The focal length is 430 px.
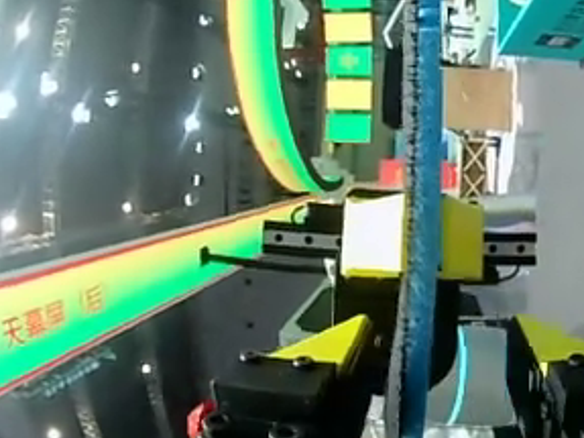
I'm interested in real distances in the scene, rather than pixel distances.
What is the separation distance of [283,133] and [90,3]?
13.793 ft

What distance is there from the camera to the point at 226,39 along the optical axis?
7.40m

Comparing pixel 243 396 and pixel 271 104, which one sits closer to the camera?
pixel 243 396

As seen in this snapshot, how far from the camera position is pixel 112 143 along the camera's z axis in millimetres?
5853

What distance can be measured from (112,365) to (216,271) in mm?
2811

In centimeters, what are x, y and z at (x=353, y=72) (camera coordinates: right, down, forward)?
(101.6, -260.1, 734.9)

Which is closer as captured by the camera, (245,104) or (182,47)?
(182,47)

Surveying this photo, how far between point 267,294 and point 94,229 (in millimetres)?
3545

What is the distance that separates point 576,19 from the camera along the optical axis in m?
0.35

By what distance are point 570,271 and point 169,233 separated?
273.79 inches

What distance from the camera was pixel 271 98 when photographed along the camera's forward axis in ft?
24.65

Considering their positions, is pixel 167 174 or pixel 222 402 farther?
pixel 167 174

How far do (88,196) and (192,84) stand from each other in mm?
2635

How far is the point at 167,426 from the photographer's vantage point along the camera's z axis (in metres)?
7.04

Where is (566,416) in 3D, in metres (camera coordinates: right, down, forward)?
(0.047, 0.040, 0.063)

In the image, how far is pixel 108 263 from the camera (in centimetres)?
574.5

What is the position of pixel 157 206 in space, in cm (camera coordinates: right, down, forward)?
(-222.0, -13.9, 683.7)

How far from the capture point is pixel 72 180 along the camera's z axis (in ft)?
17.43

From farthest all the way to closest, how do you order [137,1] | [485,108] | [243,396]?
[137,1], [485,108], [243,396]

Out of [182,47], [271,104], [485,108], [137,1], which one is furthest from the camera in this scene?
[271,104]

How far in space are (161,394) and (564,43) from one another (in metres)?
7.79

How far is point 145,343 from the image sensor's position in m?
6.64

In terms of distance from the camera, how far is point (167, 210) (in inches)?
278.79
